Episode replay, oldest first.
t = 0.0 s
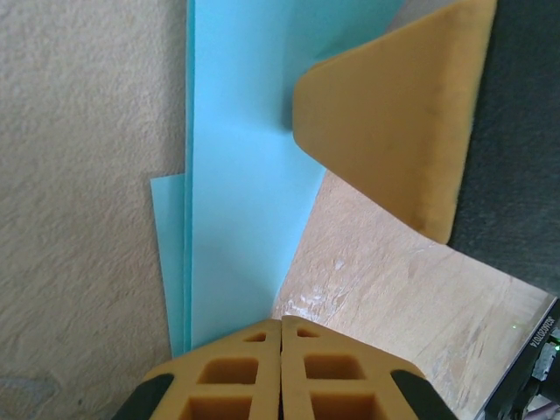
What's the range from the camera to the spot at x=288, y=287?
About 97 mm.

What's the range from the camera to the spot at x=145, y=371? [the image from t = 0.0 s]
About 76 mm.

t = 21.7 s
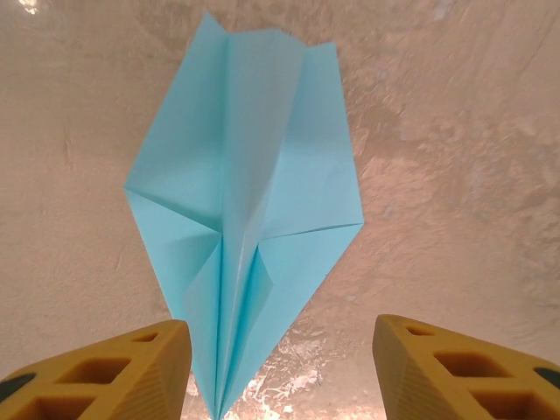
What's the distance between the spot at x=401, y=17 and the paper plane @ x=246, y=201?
About 134 mm.

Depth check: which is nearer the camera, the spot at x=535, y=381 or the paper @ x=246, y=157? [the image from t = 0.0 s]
The paper @ x=246, y=157.

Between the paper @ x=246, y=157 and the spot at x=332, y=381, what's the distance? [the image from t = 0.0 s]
About 48 mm.

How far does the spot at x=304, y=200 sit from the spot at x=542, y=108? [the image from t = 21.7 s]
About 149 mm.

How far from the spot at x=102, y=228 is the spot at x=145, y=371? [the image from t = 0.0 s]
About 36 mm.

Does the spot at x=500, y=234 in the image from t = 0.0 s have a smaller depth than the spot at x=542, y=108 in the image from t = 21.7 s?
Yes.

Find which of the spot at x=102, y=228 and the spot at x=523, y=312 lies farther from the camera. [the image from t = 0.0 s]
The spot at x=523, y=312.

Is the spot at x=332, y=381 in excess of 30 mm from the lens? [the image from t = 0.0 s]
Yes.

